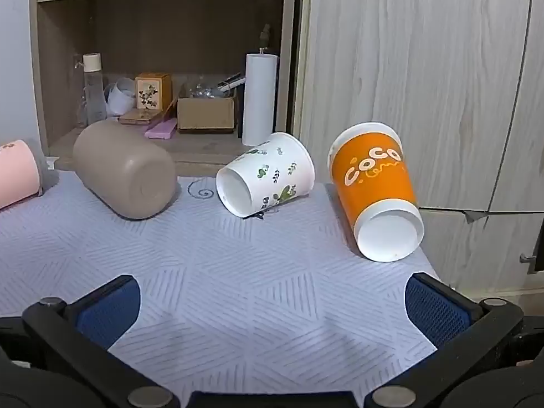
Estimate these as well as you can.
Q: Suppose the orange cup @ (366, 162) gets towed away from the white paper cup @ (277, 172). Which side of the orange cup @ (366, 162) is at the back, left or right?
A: Left
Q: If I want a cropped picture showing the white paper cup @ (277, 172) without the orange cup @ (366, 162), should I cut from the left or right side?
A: Right
